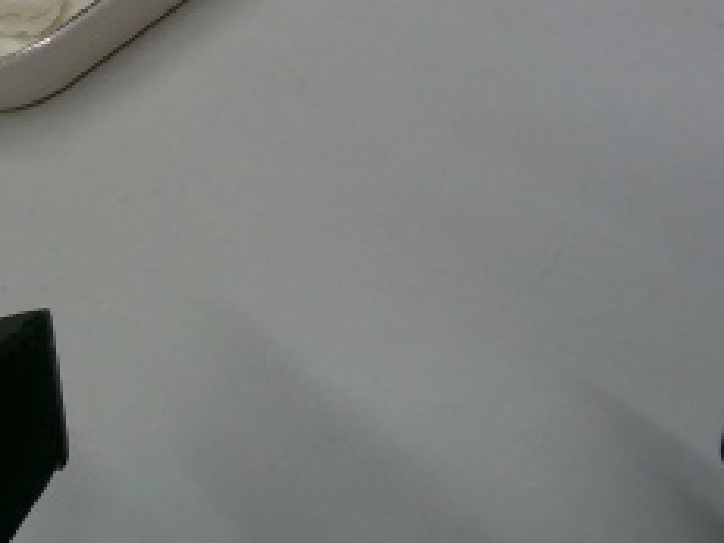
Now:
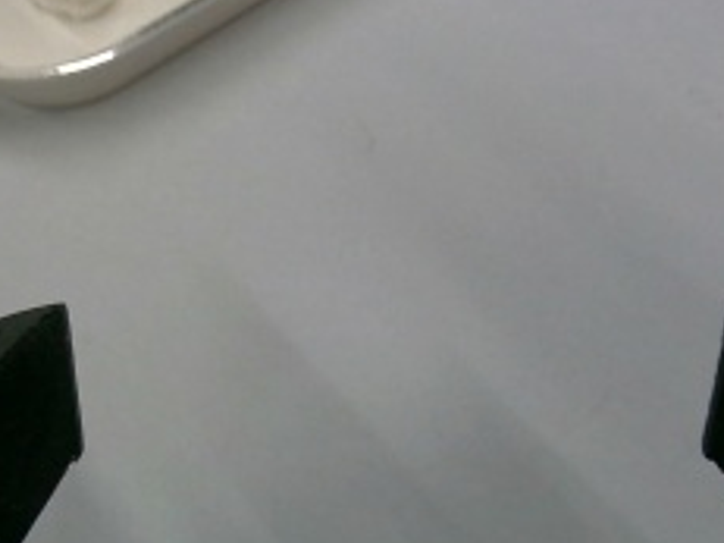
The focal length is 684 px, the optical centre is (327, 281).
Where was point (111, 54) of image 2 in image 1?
[46, 40]
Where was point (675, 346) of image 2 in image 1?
[626, 204]
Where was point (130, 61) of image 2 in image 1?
[66, 47]
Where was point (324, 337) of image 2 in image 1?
[263, 252]
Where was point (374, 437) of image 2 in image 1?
[317, 332]
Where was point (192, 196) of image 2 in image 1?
[136, 156]
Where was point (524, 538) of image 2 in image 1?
[480, 403]
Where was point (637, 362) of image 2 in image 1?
[586, 225]
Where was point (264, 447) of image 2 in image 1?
[209, 356]
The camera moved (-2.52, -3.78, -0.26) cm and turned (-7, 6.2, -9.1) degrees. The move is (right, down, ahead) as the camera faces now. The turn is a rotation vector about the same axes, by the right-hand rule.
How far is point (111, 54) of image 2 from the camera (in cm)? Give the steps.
In image 1: (46, 40)
Lens distortion: small
Without the rotation = (46, 40) rotated by (7, -6.2, 9.1) degrees = (-10, -128)
Disparity in y = -128 - 54 = -182 px
Pixels from centre = -128 - 281 = -409 px
Depth = (focal length · move down - pixels from centre · move ahead) / disparity = (684 · (-3.78) - (-409) · (-0.26)) / (-182) = (-2585.52 - 106.34) / (-182) = -2691.86 / (-182) = 14.8 cm
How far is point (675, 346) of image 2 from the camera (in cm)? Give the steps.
In image 1: (626, 204)
Lens distortion: small
Without the rotation = (626, 204) rotated by (7, -6.2, 9.1) degrees = (560, 165)
Disparity in y = 165 - 346 = -181 px
Pixels from centre = 165 - 281 = -116 px
Depth = (focal length · move down - pixels from centre · move ahead) / disparity = (684 · (-3.78) - (-116) · (-0.26)) / (-181) = (-2585.52 - 30.16) / (-181) = -2615.68 / (-181) = 14.5 cm
